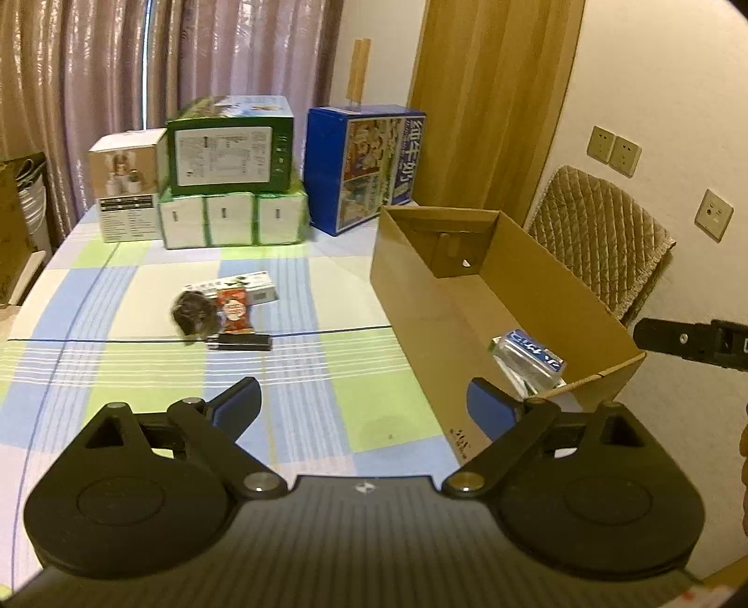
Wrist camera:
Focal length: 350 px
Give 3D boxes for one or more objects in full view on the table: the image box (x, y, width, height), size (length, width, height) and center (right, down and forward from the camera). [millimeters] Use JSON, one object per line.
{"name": "red snack packet", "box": [216, 288, 37, 45], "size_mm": [53, 41, 27], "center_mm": [-178, 10, 425]}

